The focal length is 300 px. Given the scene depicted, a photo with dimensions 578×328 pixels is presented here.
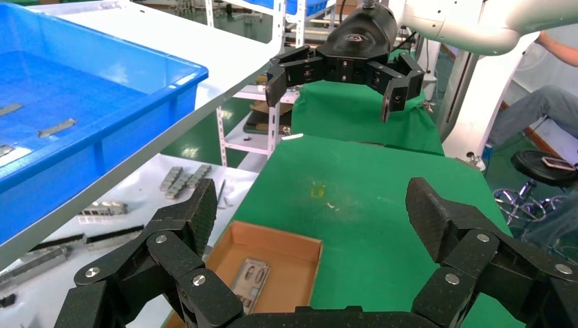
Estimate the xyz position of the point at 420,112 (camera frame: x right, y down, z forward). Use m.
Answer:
(0.593, -0.232, 1.354)

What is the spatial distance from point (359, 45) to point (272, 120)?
602 millimetres

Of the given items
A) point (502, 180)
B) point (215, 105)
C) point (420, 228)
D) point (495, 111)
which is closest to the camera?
point (420, 228)

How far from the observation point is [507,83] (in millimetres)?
1633

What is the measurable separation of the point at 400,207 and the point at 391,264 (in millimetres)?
184

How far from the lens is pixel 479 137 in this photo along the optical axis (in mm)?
1812

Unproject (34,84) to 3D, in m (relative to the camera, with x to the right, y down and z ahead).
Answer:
(-0.359, -0.112, 0.420)

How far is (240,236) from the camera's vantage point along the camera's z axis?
0.60 meters

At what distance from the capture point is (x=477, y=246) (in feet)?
0.33

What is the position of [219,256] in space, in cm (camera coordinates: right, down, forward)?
(-13.0, 17.4, 56.0)

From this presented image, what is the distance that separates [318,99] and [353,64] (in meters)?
1.14

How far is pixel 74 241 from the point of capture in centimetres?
71.3

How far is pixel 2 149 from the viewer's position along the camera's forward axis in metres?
0.31

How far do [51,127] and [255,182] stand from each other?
1.569 feet

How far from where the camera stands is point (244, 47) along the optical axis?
75.0 centimetres

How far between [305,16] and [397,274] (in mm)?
1185

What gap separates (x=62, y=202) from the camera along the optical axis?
27.3cm

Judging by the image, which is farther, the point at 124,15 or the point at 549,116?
the point at 549,116

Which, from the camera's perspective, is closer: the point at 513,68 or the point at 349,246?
the point at 349,246

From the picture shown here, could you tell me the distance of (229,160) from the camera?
7.307ft

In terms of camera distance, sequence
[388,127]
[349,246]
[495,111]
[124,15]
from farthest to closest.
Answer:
[495,111]
[388,127]
[124,15]
[349,246]

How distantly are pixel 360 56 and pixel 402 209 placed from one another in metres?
0.50

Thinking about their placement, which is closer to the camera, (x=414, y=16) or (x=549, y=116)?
(x=414, y=16)
